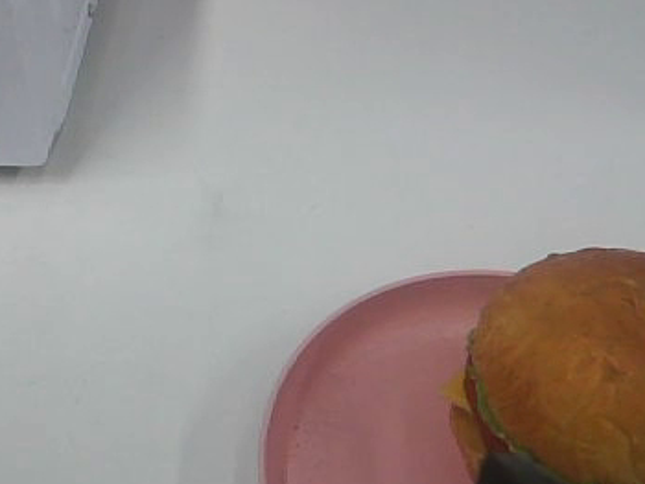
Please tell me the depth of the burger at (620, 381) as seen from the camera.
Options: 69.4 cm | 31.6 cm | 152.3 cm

31.6 cm

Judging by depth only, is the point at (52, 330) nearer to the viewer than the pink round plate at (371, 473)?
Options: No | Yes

No

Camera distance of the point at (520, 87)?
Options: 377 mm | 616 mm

616 mm

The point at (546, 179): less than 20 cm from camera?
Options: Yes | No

No

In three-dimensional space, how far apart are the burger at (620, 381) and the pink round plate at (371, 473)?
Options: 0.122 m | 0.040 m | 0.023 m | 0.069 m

0.122 m

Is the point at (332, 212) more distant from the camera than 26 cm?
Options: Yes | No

Yes

